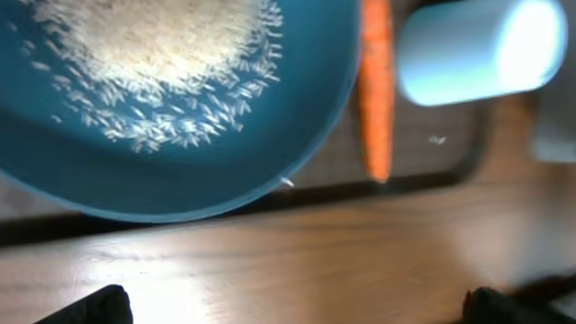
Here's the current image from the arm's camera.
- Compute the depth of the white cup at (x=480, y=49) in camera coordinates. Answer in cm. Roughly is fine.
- The depth is 22 cm.
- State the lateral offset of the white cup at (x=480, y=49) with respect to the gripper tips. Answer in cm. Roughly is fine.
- Around 11 cm to the right.
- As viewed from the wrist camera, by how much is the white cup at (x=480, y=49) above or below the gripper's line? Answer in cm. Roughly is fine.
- 5 cm up.
